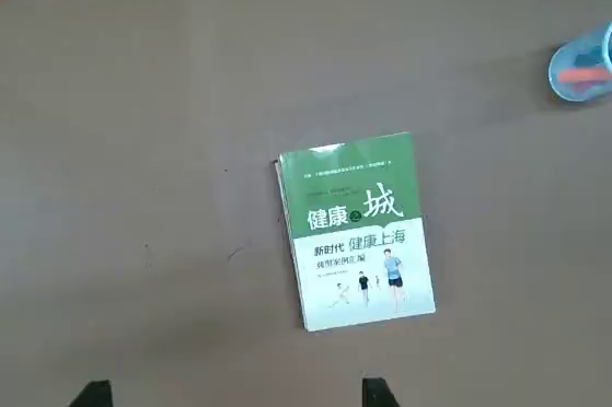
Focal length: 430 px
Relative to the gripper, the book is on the right.
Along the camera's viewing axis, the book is 0.555 meters out.
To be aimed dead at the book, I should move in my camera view up.
